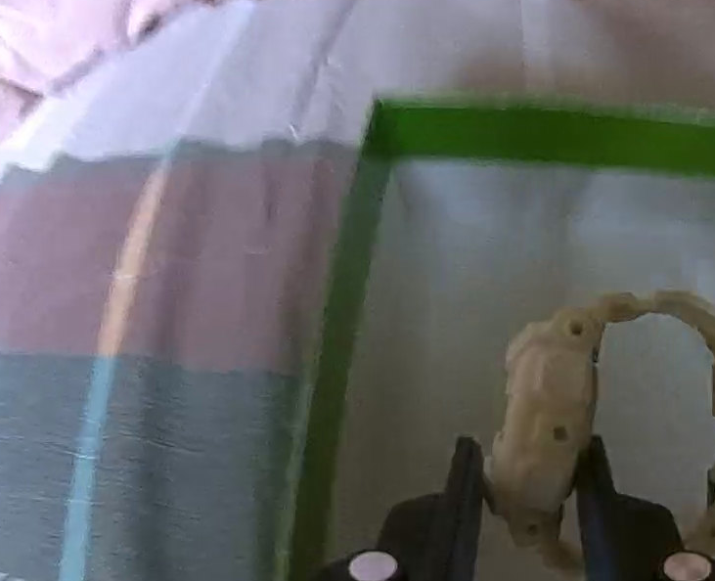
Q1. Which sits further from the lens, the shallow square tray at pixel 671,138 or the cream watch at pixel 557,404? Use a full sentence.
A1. From the camera's viewpoint, the farther of the cream watch at pixel 557,404 and the shallow square tray at pixel 671,138 is the shallow square tray.

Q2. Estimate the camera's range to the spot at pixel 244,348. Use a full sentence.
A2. The spot at pixel 244,348 lies at roughly 25.9 cm from the camera.

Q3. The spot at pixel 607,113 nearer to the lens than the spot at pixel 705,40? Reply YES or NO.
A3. YES

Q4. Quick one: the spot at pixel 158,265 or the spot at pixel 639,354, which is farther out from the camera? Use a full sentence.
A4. When the spot at pixel 639,354 and the spot at pixel 158,265 are compared by camera distance, the farther is the spot at pixel 158,265.

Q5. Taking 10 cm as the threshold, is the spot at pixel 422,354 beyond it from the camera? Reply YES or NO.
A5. YES

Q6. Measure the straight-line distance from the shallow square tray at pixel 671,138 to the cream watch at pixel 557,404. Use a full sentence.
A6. The shallow square tray at pixel 671,138 and the cream watch at pixel 557,404 sit about 13.9 cm from each other.

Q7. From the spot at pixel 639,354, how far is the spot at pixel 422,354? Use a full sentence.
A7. The 3D distance between the spot at pixel 639,354 and the spot at pixel 422,354 comes to 8.7 cm.

